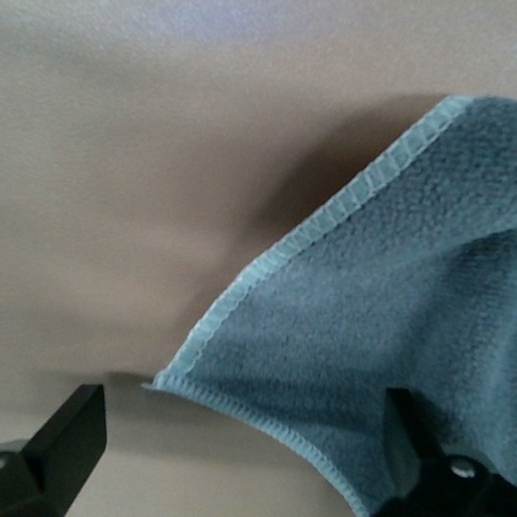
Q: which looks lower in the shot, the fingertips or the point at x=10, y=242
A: the fingertips
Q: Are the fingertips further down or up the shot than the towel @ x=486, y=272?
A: down
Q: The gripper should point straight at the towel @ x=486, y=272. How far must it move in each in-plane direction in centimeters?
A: right 6.7 / up 5.0
